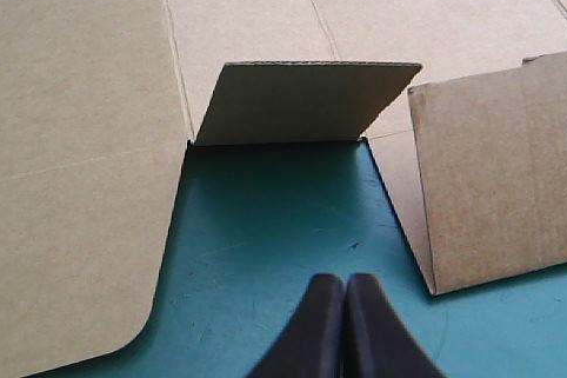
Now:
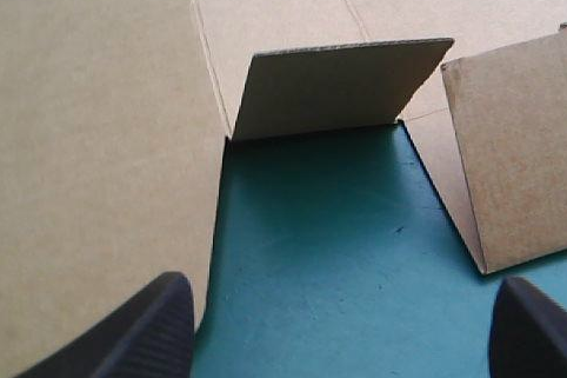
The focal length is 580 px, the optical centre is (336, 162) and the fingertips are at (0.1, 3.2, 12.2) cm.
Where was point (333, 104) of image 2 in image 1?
[299, 118]
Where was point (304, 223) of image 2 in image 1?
[260, 232]
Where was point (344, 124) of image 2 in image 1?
[308, 137]
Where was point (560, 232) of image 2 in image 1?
[509, 259]
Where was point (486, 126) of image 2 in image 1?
[447, 151]
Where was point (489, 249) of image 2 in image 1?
[441, 270]
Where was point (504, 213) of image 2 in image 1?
[457, 237]
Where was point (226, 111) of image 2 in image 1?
[190, 115]
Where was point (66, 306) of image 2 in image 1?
[4, 297]
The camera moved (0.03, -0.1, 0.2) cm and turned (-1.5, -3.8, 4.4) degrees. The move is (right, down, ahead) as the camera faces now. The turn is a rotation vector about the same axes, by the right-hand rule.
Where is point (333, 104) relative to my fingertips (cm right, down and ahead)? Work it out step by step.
Match in image 1: (299, 118)
Lens distortion: small
Corrected for the turn = (299, 118) rotated by (1.5, 3.8, -4.4) degrees = (334, 104)
Shift in x = 334 − 333 = 1 px, too small to triangulate
Depth ≈ 29.1 cm
Right of the camera = (x − centre x) × depth ÷ focal length = (333 − 336) × 29.1 ÷ 580 = -0.2 cm
Down from the camera = (y − centre y) × depth ÷ focal length = (104 − 162) × 29.1 ÷ 580 = -2.9 cm
Offset = (right, down, depth) − fingertips = (-0.2, -2.9, 29.1) − (0.1, 3.2, 12.2) = (-0.3, -6.1, 16.9) cm
Would closing now pinch that exact spot? no
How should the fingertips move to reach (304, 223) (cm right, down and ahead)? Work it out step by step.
Match in image 1: (260, 232)
Lens distortion: small
Corrected for the turn = (260, 232) rotated by (1.5, 3.8, -4.4) degrees = (304, 220)
Shift in y = 220 − 223 = -3 px, too small to triangulate
Depth ≈ 29.3 cm
Right of the camera = (x − centre x) × depth ÷ focal length = (304 − 336) × 29.3 ÷ 580 = -1.6 cm
Down from the camera = (y − centre y) × depth ÷ focal length = (223 − 162) × 29.3 ÷ 580 = 3.1 cm
Offset = (right, down, depth) − fingertips = (-1.6, 3.1, 29.3) − (0.1, 3.2, 12.2) = (-1.7, -0.1, 17.1) cm
Would closing now pinch that exact spot? no
